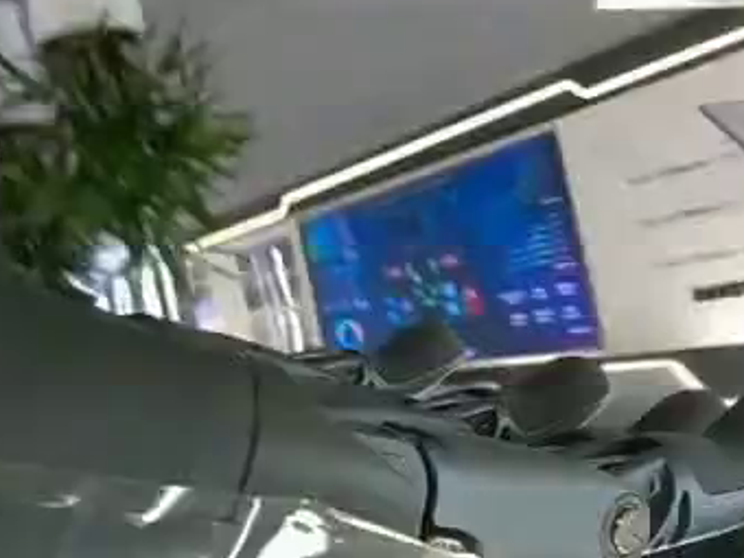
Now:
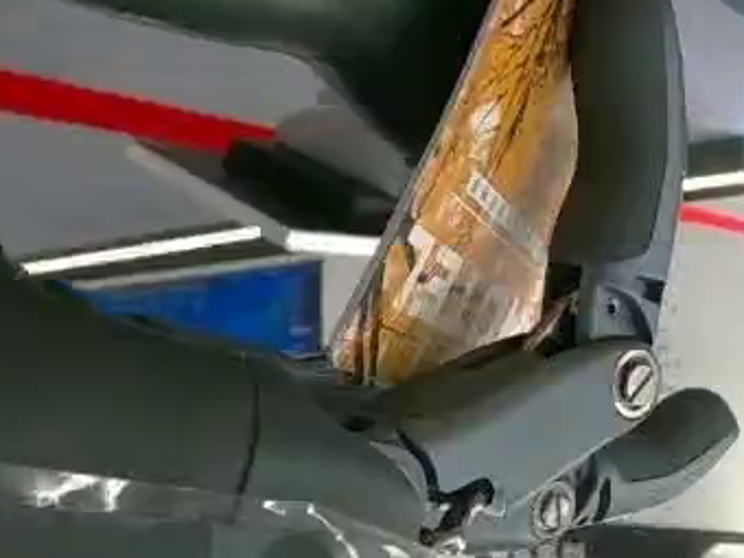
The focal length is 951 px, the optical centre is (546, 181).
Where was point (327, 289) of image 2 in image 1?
[567, 156]
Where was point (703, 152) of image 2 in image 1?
out of view
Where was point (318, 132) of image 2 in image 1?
out of view
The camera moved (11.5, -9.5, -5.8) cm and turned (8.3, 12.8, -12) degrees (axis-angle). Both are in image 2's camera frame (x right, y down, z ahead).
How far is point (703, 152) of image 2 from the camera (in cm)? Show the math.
Same point in image 1: out of view, so can't triangulate
Estimated depth ≈ 527.6 cm
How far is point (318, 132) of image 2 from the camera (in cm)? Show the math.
Same point in image 1: out of view, so can't triangulate
Estimated depth ≈ 107.4 cm
